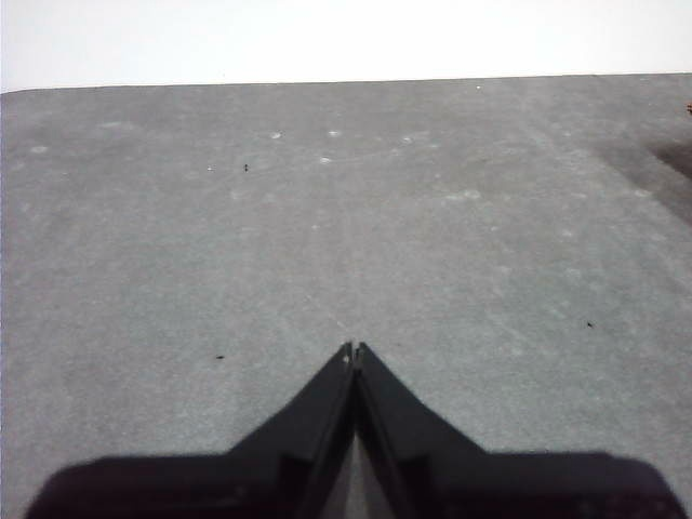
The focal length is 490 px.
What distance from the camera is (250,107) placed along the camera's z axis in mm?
611

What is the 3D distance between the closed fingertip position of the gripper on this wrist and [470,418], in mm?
132

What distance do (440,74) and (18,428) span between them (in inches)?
26.14

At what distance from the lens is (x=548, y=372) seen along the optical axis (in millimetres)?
265

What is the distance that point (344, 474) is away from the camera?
11.5 cm

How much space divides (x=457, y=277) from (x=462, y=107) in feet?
1.178

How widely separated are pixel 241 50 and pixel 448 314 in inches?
20.67

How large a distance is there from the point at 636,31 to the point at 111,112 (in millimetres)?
730

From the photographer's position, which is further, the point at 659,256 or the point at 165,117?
the point at 165,117

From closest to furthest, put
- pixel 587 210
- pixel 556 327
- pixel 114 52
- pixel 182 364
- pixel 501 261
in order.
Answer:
pixel 182 364, pixel 556 327, pixel 501 261, pixel 587 210, pixel 114 52

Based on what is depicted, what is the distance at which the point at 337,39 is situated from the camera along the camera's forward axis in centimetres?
67.4

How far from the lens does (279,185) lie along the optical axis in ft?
1.447

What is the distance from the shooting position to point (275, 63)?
0.680 m

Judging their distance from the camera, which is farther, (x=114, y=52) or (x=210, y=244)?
(x=114, y=52)

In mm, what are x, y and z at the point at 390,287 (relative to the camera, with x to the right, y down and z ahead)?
(24, 18, 323)

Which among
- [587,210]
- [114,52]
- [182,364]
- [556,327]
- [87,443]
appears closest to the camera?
[87,443]

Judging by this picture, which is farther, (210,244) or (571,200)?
(571,200)

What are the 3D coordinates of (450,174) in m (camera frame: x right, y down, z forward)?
(0.091, -0.081, 0.464)

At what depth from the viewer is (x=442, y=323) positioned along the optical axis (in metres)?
0.295

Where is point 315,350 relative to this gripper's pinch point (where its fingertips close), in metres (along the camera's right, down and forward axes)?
(-0.022, 0.024, 0.142)

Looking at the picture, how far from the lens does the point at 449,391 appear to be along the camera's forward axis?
25.3 centimetres

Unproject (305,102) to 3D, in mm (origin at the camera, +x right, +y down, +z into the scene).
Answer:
(-62, -202, 629)

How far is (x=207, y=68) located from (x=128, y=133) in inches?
7.50

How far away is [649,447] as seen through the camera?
229mm

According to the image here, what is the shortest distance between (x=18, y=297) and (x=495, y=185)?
1.236 feet

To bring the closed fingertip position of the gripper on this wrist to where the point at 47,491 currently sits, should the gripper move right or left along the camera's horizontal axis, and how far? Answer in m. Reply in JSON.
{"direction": "left", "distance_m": 0.033}

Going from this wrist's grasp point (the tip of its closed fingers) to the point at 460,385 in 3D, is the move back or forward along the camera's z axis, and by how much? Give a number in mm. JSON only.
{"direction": "forward", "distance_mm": 124}
